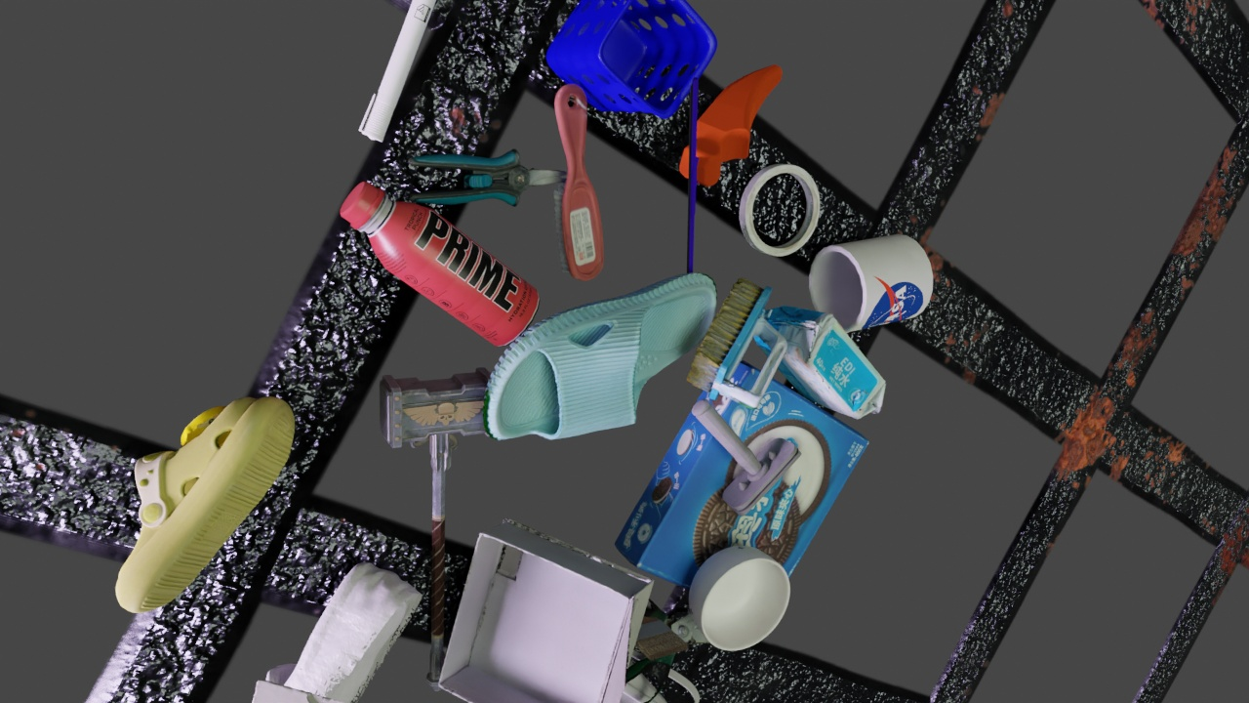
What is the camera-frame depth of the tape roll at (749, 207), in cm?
91.4
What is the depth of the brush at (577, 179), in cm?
79.1
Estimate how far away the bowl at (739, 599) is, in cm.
91.8
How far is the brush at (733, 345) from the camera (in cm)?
87.7
